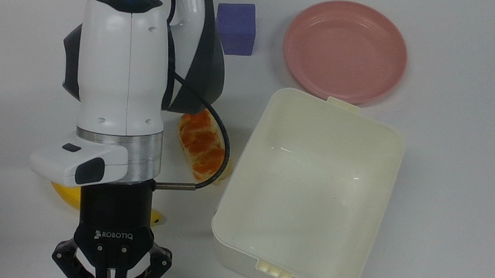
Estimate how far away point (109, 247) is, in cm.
63.5
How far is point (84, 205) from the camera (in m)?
0.612
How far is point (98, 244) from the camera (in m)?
0.625
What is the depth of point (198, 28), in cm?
66.7
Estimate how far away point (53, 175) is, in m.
0.552
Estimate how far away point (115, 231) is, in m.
0.603
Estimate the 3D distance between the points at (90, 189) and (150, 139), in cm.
7.9
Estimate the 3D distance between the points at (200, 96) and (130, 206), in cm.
15.5
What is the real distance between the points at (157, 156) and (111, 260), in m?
0.128
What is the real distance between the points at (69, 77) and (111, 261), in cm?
19.8
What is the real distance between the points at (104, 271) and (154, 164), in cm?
13.1
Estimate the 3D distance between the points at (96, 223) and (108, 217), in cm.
1.5
